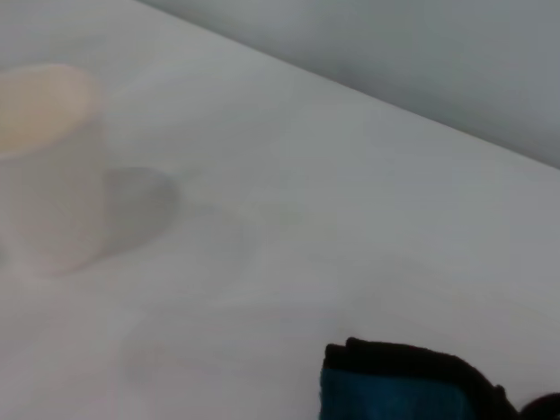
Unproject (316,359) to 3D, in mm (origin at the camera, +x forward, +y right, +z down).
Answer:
(265, 18, 73)

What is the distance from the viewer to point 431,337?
274mm

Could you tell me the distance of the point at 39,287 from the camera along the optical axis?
0.952 ft

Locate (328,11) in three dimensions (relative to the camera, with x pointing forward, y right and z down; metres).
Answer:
(0.393, 0.035, -0.143)

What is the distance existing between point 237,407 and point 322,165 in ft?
0.56

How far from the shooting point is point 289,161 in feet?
1.19

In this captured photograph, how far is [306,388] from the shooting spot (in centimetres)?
25.5

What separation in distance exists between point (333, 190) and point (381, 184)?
3.2cm

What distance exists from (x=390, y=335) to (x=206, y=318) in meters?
0.09

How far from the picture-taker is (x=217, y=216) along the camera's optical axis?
328mm

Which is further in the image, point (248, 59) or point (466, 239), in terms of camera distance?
point (248, 59)

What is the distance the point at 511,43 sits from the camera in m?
0.34

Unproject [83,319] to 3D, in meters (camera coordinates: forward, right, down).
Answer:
(0.278, -0.099, 0.055)

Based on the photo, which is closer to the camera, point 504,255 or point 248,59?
point 504,255

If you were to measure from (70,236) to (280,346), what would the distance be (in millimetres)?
121

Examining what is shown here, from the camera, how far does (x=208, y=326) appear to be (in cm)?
27.6

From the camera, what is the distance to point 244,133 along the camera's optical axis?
38.2cm

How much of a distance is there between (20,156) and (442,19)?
26.3cm

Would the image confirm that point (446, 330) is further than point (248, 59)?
No

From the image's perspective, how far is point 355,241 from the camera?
31.6 cm
